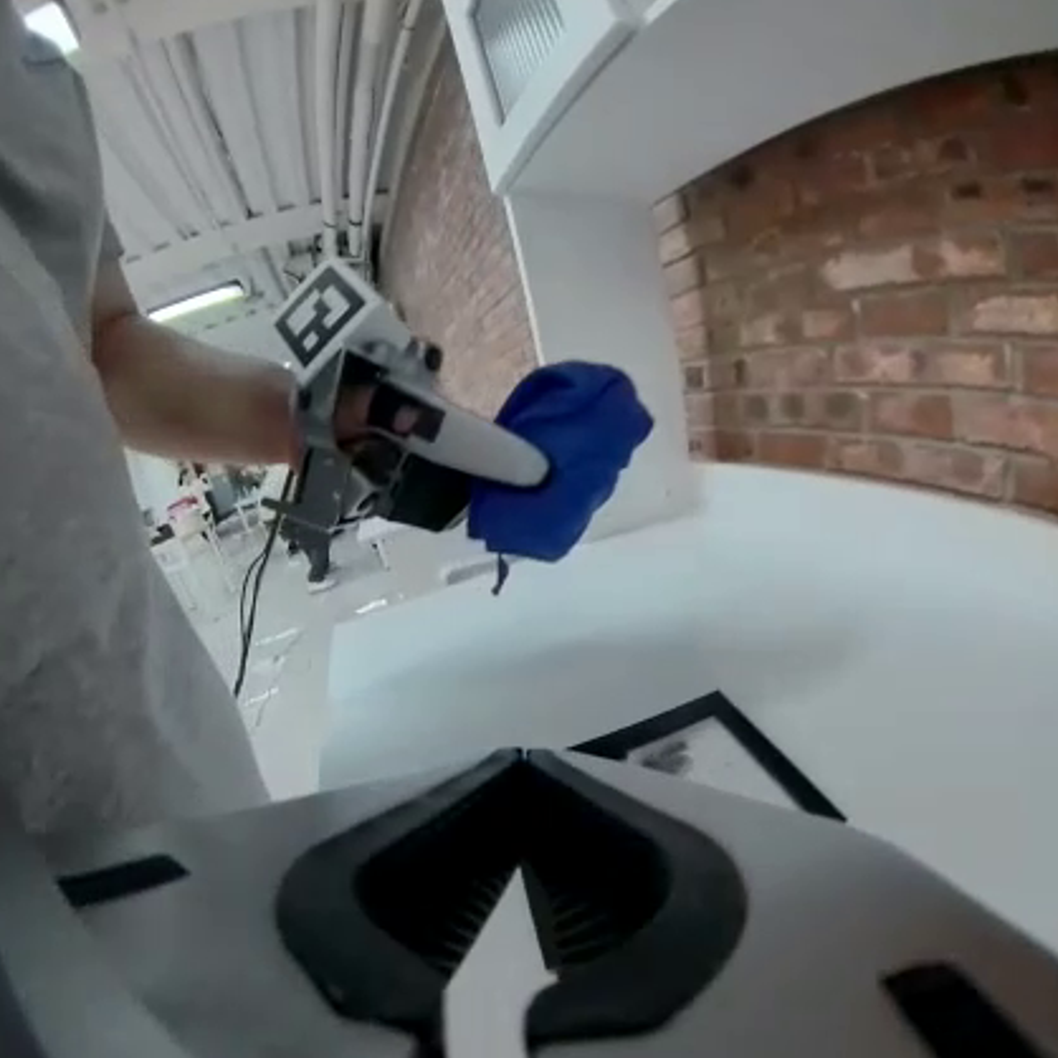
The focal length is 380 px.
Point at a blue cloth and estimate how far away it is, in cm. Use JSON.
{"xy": [585, 416], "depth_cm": 19.6}
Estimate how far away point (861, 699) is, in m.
0.20
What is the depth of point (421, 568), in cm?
107.0
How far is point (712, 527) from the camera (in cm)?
51.8
